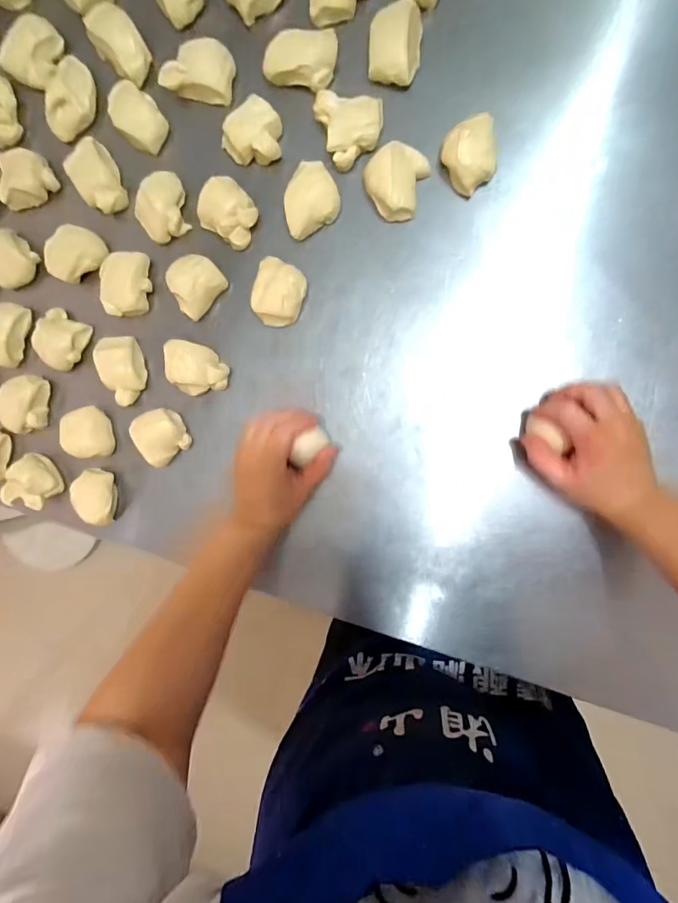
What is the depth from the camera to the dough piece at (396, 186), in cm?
46.2
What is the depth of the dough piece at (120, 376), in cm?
51.5
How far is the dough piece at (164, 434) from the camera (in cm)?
51.3
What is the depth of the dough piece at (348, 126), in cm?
46.2
